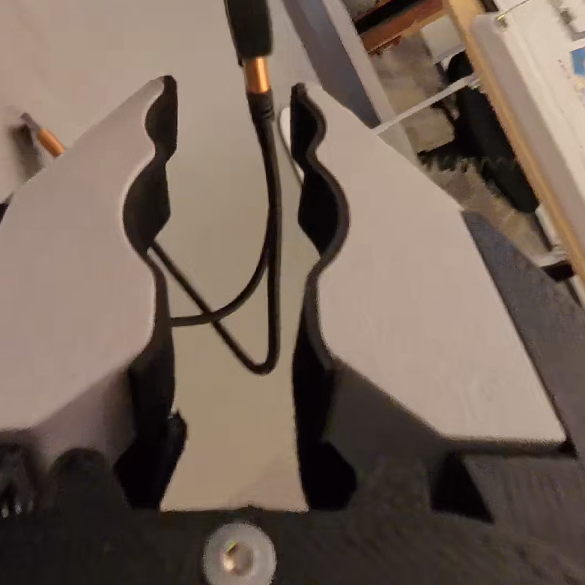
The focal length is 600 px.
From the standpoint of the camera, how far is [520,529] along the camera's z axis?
0.065m

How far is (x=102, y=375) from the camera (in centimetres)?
7.0

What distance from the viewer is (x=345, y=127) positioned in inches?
4.37

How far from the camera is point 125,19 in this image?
35.0cm

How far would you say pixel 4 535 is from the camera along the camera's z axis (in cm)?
5.5

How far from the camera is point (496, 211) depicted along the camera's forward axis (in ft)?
12.892

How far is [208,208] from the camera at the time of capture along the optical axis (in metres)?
0.368

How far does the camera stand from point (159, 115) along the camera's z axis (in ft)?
0.372
